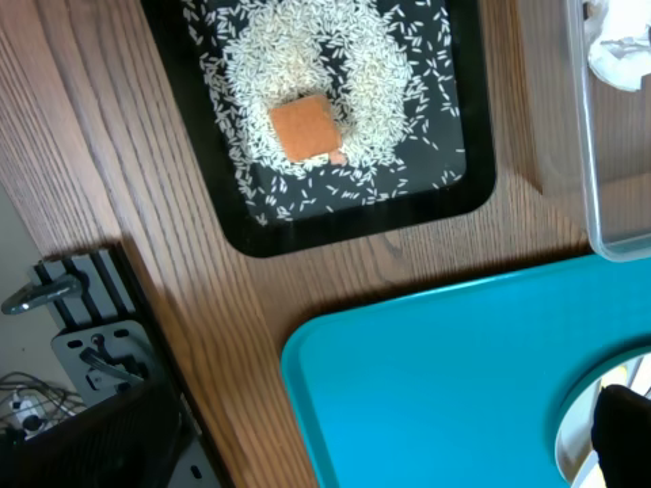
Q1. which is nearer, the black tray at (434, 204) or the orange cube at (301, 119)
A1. the orange cube

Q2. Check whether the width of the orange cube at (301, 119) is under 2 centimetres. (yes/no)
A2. no

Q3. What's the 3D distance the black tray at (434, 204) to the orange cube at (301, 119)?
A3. 114 millimetres

